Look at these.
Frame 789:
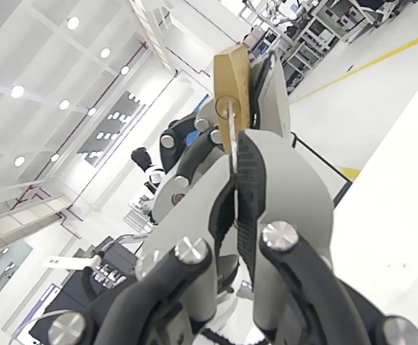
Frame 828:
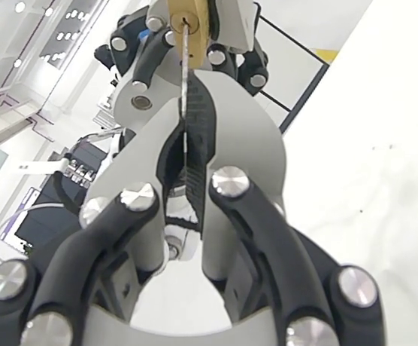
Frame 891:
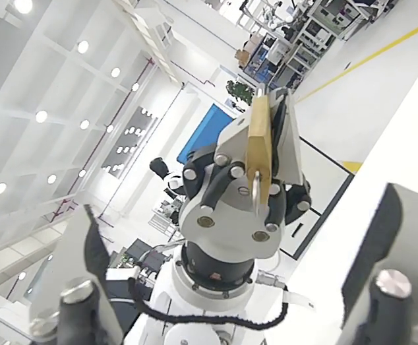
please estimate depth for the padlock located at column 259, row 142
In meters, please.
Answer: 0.16 m.
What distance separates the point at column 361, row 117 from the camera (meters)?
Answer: 2.94 m.
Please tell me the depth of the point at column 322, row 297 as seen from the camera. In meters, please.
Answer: 0.48 m.
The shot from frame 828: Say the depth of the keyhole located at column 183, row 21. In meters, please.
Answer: 0.13 m.
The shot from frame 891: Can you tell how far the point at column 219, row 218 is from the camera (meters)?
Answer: 0.22 m.
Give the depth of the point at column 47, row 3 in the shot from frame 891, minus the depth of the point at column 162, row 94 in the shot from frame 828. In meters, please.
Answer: 4.38 m.
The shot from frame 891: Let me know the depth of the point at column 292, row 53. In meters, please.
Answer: 6.35 m.
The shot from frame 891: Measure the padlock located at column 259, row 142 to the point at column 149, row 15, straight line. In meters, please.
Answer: 6.31 m.
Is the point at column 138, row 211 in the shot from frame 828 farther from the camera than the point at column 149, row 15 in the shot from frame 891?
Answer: No.
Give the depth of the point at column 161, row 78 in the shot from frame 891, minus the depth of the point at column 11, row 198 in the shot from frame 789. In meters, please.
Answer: 1.71 m.
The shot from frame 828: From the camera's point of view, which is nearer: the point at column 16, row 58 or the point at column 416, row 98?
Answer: The point at column 416, row 98.
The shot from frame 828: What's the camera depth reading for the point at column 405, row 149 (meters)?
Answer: 0.36 m.
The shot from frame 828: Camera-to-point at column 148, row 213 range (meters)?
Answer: 0.09 m.
